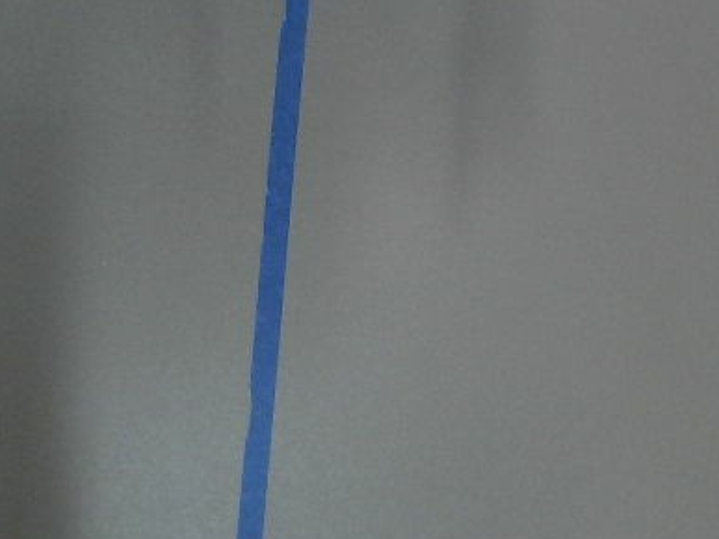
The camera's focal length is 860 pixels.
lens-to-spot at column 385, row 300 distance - 34 centimeters
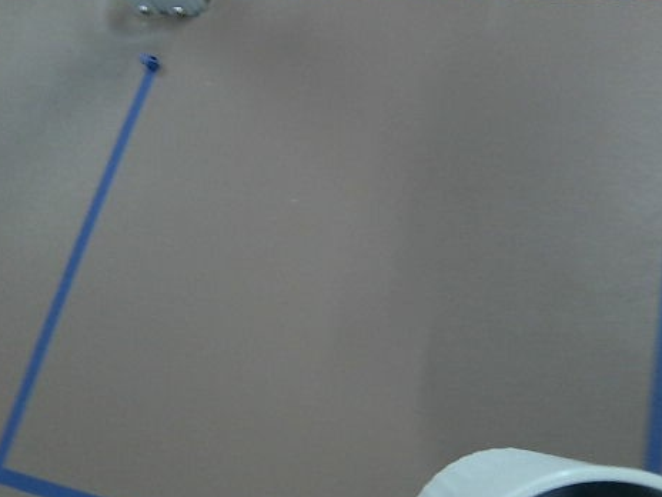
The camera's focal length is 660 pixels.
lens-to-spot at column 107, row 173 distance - 51 centimeters
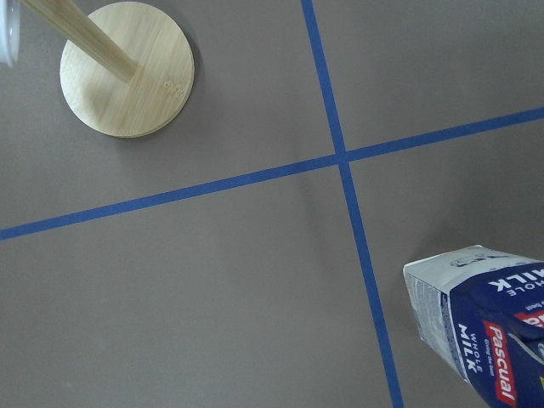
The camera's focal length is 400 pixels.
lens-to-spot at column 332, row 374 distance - 37 centimeters
